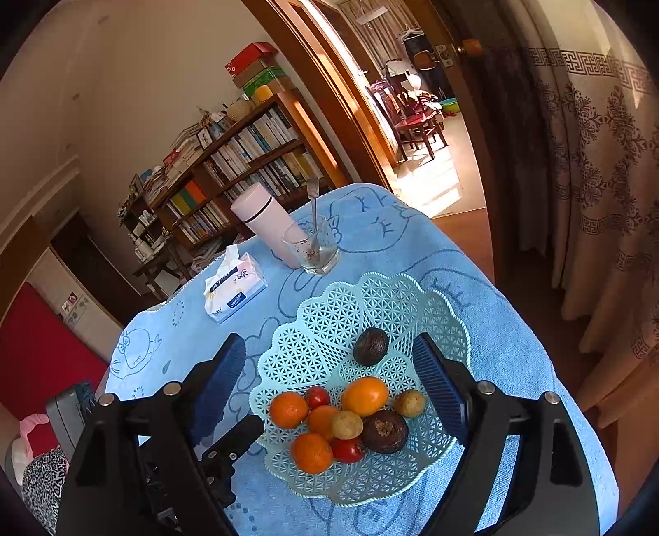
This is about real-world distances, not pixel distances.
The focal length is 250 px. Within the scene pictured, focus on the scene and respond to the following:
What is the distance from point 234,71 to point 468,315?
4.753 ft

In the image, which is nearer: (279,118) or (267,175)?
(279,118)

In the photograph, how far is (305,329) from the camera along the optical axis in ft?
0.93

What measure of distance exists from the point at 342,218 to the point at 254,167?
1.09m

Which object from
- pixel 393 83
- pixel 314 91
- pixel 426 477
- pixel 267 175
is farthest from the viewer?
pixel 393 83

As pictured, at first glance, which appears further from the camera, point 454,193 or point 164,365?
point 454,193

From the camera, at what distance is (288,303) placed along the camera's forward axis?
1.276ft

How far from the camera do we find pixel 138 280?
3.50m

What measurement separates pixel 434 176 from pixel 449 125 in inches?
60.16

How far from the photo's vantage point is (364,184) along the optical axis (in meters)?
0.53

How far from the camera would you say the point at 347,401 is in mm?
199

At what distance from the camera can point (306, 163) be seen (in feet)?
4.14

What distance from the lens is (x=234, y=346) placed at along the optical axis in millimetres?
99

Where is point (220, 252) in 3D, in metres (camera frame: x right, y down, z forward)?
(-0.898, -0.156, 2.026)

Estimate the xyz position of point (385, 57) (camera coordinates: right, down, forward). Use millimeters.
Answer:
(1098, -3952, 3366)

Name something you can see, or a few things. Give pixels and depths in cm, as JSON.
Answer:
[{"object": "light blue lattice basket", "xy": [317, 334], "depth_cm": 28.2}, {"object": "pink flask", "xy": [264, 223], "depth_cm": 38.9}, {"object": "tissue pack", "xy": [235, 293], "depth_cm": 44.1}, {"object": "spoon", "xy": [315, 248], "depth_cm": 37.1}]

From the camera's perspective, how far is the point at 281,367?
0.875ft

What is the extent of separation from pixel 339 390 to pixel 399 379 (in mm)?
66
